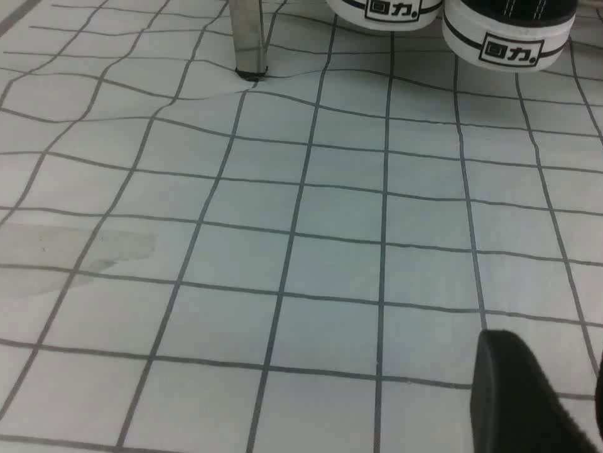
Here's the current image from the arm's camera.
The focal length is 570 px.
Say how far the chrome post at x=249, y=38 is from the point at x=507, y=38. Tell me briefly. Roughly 6.7 inches.
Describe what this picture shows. A dark gripper reaches in at the lower right over a wrinkled white surface with dark grid lines, with a metal post and two black and white labelled items at the top.
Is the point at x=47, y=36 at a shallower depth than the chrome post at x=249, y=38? no
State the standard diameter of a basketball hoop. A standard basketball hoop is 18 inches, or about 46 centimetres, in diameter.
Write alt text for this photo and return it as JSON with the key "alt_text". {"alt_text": "White grid-patterned surface seen from a gripper camera, with a metal post and two black and white labelled items along the top edge."}
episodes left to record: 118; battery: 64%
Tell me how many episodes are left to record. There are 118 episodes left to record.
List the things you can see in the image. A white surface with a dark grid pattern, a metal post, two black and white items with printed labels, and dark gripper fingers.
